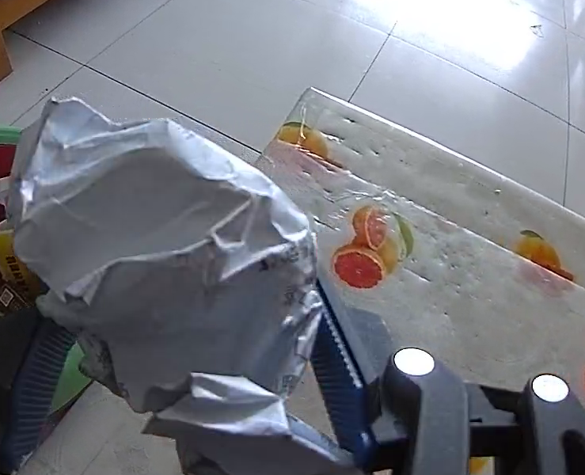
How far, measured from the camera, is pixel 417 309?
1.175 ft

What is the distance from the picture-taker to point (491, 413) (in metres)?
0.08

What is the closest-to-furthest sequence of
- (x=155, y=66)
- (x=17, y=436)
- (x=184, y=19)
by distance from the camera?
(x=17, y=436), (x=155, y=66), (x=184, y=19)

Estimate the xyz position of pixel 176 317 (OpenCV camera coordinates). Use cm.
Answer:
(-2.0, 1.5, 8.4)

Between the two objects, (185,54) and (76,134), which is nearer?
(76,134)

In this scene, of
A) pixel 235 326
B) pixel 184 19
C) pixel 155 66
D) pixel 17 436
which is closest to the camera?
pixel 17 436

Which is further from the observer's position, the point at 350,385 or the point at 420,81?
the point at 420,81

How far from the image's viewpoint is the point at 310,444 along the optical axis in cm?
7.9

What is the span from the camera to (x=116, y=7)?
117.5 centimetres

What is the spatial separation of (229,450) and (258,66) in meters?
1.14

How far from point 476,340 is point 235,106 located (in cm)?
83.0

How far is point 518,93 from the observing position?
1.25m

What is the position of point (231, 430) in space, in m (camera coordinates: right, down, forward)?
(-0.009, 0.033, 0.079)

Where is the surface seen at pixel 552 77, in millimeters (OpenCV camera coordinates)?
(845, -444, 1325)

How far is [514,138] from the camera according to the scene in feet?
3.73

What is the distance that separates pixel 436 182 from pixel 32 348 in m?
0.39

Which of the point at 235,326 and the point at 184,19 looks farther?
the point at 184,19

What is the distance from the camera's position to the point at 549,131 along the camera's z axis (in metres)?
1.18

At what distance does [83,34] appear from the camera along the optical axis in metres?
1.10

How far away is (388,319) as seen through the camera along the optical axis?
13.79 inches

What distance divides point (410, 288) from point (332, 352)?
285 mm

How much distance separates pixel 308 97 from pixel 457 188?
0.17 meters

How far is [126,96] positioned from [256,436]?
3.460 ft
